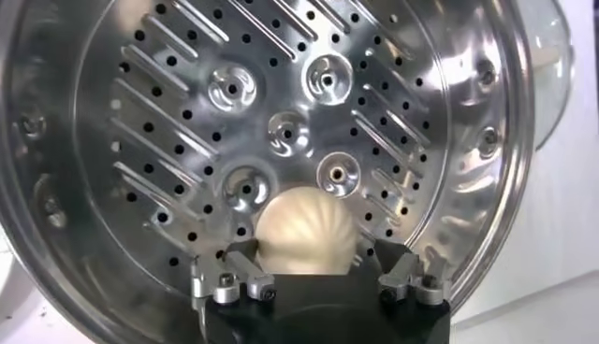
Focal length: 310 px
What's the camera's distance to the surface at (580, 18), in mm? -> 476 mm.
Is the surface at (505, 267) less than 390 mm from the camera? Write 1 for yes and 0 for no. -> 0
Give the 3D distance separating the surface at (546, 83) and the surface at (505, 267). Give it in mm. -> 295 mm.
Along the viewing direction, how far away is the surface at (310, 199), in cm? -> 23.4 cm.
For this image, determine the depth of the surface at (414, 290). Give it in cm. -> 15.1 cm.
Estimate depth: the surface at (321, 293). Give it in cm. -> 14.8 cm.
